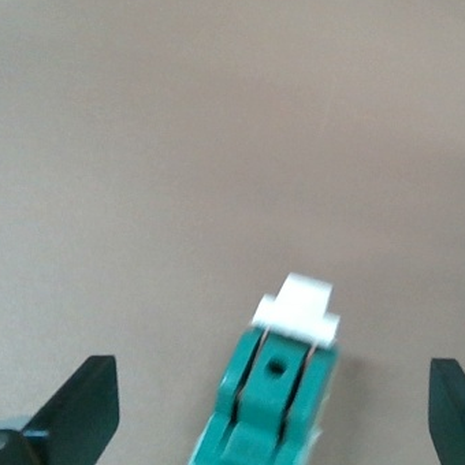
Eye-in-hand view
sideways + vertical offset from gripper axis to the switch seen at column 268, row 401 0.005 m left and 0.029 m down.
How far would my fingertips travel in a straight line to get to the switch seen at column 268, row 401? 0.058 m.
